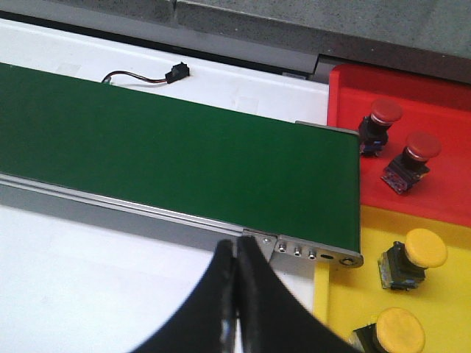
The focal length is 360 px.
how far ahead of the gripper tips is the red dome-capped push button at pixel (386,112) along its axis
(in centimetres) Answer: The forward distance from the fingertips along the tool axis to the red dome-capped push button at pixel (386,112) is 33.5 cm.
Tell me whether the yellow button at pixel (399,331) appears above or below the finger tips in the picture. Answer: The yellow button at pixel (399,331) appears below the finger tips in the picture.
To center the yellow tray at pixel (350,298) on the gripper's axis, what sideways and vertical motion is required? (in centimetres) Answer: The alignment correction needed for the yellow tray at pixel (350,298) in the gripper's own frame is 11.7 cm right and 18.8 cm down.
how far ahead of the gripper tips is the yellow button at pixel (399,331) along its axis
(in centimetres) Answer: The forward distance from the fingertips along the tool axis to the yellow button at pixel (399,331) is 12.7 cm.
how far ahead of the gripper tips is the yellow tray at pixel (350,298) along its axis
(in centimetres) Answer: The forward distance from the fingertips along the tool axis to the yellow tray is 20.9 cm.
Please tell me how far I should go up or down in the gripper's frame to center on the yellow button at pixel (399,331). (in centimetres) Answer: In the gripper's own frame, the vertical correction needed to align with the yellow button at pixel (399,331) is 15.0 cm down.
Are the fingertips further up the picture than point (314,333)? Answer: Yes.
